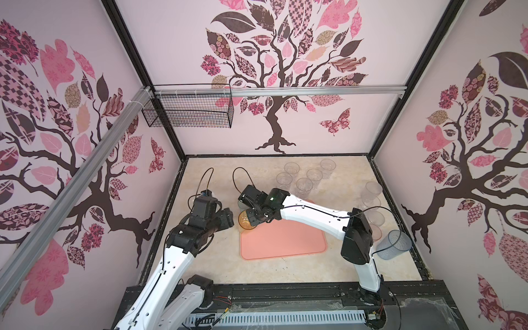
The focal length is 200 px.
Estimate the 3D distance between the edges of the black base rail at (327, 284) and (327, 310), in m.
0.09
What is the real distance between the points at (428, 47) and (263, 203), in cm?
91.0
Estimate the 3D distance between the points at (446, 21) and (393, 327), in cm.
112.1
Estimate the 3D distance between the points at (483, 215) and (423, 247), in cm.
32.3
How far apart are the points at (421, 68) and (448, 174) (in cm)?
46.7
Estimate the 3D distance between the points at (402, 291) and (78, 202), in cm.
116.2
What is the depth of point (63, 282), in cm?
54.8
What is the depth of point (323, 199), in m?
1.05
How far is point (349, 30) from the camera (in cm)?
77.1
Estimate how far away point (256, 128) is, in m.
1.13
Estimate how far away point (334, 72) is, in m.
0.90
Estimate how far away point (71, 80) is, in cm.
56.7
